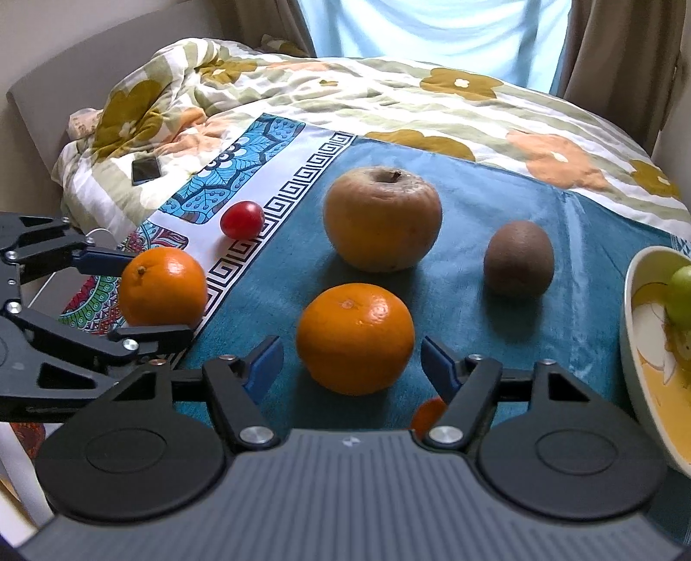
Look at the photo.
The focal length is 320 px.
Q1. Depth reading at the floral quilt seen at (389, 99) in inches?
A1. roughly 33.1 inches

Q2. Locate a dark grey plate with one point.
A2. not in view

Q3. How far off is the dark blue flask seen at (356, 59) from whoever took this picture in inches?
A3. can't see any dark blue flask

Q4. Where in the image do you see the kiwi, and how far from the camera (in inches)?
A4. (518, 259), 6.9 inches

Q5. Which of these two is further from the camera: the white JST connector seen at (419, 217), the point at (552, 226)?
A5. no white JST connector in this image

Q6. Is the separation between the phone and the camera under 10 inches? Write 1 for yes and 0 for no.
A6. 0

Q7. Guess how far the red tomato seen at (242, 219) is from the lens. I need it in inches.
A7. roughly 8.7 inches

